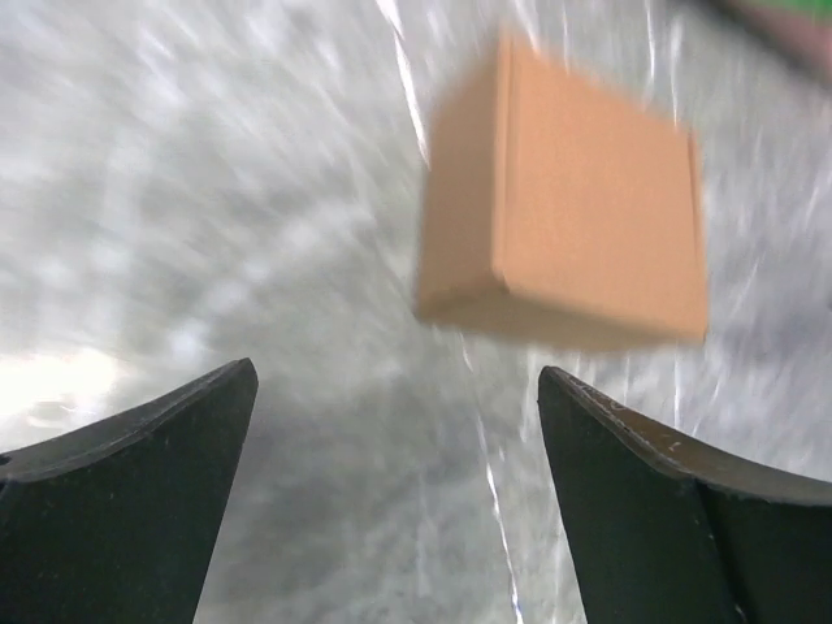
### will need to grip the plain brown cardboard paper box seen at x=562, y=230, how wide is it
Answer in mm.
~121 millimetres

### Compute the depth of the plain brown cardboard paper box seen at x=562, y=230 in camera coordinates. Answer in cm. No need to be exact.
~18 centimetres

